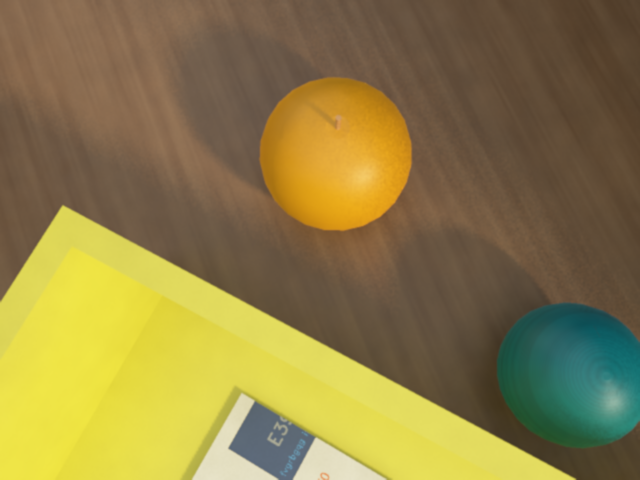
Q1. In this image, is pixel <340, 369> over 10 cm away from the camera? Answer yes or no.
A1. yes

Q2. How much distance separates the camera from the ball at <571, 375>? A rough figure will do. Reply in plain English.
A2. The ball at <571, 375> appears at a camera distance of 23 cm.

Q3. distance from camera to pixel <631, 350>? A rough figure will do. Reply in plain English.
A3. Pixel <631, 350> lies at roughly 23 cm from the camera.

